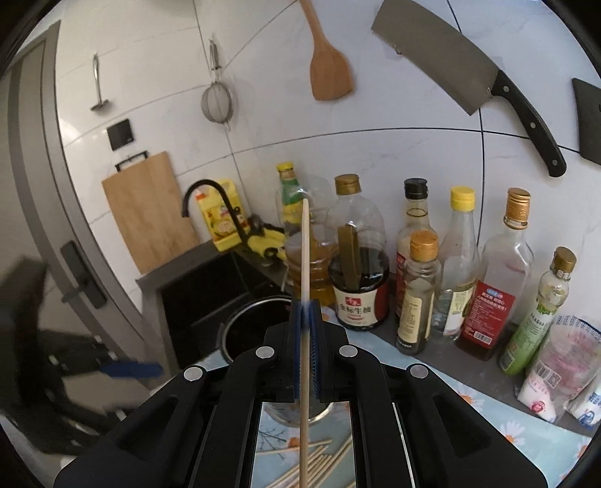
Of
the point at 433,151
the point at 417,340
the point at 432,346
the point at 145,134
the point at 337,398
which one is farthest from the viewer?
the point at 145,134

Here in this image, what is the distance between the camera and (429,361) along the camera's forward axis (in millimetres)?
290

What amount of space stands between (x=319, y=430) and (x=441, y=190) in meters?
0.377

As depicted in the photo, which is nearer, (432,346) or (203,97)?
(432,346)

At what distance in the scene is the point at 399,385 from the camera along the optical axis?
0.066 m

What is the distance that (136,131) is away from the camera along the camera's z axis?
0.560m

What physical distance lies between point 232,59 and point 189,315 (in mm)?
884

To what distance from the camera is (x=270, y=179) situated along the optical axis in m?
0.659

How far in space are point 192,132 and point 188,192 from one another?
0.294 m

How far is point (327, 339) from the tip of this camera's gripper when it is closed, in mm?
42

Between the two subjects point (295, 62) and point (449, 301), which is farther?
point (295, 62)

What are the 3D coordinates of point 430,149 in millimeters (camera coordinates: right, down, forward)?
(179, -137, 258)

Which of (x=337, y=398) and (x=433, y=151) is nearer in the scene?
(x=337, y=398)

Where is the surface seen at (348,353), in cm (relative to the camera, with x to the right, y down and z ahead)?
(1.8, 3.8, 7.7)

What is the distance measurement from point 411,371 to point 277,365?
0.156 ft

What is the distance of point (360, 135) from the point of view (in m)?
0.341

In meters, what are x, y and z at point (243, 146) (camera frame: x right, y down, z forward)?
(-0.183, -0.341, 0.693)

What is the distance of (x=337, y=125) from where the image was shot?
1.201ft

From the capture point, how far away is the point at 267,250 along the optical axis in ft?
2.186

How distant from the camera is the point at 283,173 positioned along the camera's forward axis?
486 millimetres

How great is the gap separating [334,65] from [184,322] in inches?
35.13

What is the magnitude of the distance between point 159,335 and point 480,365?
685mm

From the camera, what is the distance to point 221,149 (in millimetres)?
770

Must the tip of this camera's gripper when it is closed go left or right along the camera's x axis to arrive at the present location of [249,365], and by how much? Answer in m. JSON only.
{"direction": "left", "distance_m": 0.019}

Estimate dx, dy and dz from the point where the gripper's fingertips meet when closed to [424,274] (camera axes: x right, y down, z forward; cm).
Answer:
(14.6, -0.7, 11.5)

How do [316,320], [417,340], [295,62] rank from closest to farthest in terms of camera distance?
1. [316,320]
2. [417,340]
3. [295,62]

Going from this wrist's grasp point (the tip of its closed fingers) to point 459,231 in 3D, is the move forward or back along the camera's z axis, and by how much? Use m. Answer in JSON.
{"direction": "forward", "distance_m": 0.099}
